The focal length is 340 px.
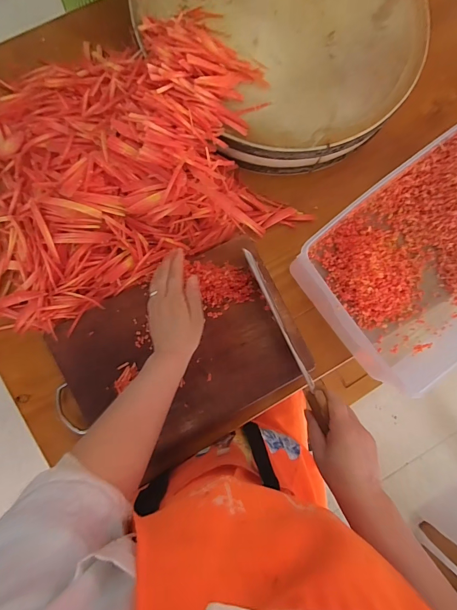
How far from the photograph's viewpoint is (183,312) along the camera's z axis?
16.94 inches

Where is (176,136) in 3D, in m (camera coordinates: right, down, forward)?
(-0.067, -0.215, 0.431)

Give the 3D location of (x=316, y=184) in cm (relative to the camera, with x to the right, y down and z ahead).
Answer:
(14.5, -19.9, 55.5)

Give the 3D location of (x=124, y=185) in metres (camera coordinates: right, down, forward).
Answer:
(-0.138, -0.157, 0.446)

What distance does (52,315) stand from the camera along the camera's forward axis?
1.554ft

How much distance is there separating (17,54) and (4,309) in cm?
38.7

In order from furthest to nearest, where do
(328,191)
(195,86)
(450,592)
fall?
(328,191), (195,86), (450,592)

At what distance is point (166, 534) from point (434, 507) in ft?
4.80

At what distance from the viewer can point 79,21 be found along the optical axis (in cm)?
51.8

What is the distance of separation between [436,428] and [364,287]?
108.7 cm

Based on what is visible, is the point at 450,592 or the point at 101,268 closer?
the point at 450,592

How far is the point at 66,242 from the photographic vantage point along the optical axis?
456 mm

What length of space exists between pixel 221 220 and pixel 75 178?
19.9 cm

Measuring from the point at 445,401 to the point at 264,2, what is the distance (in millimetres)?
1366

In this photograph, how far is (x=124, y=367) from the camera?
0.47 metres

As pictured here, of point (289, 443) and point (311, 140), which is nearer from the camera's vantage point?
point (311, 140)

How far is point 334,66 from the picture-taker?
47.8 centimetres

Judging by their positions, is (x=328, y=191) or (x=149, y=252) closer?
(x=149, y=252)

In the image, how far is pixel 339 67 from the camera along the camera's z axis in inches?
18.86

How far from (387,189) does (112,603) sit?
0.58m

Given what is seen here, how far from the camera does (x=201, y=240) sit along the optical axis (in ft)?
1.67

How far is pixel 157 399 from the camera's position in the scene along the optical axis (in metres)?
0.39

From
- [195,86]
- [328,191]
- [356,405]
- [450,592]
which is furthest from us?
[356,405]
